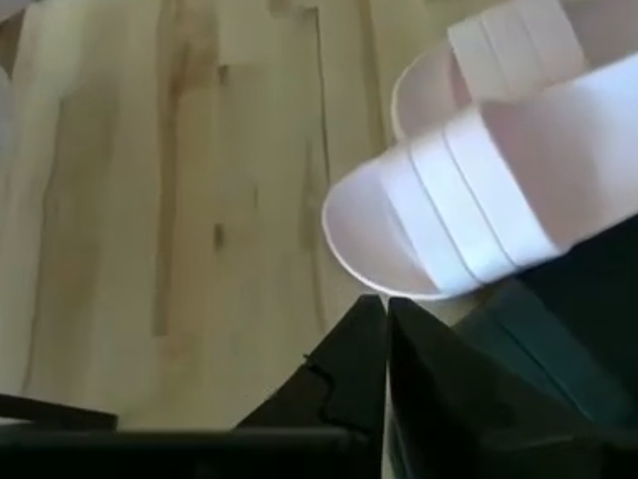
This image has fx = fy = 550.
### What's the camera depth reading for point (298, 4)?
47.0cm

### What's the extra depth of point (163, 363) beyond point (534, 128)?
9.1cm

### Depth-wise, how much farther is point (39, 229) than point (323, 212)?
8.1cm

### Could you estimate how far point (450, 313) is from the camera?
34.9cm

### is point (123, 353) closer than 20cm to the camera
no

